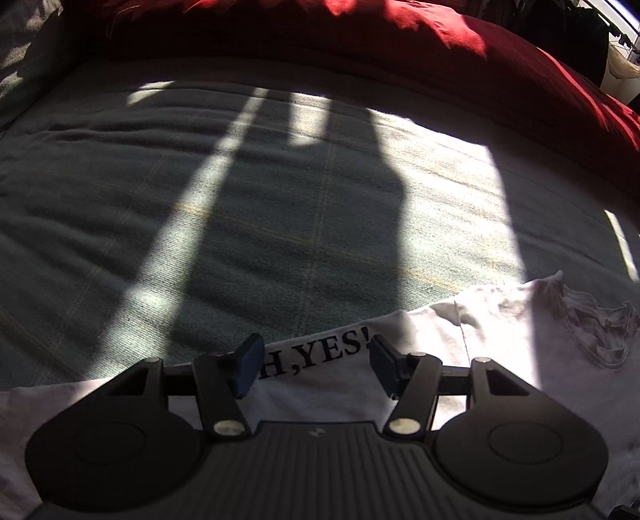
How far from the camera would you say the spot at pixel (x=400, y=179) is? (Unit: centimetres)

27.1 cm

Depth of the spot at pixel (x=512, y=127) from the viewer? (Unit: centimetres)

38.7 cm

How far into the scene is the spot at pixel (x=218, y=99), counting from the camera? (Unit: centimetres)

31.2 cm

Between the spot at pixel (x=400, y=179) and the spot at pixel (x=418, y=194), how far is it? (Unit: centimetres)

2.2 cm

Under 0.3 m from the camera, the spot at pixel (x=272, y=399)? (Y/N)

Y

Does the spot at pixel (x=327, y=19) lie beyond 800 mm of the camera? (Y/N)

N

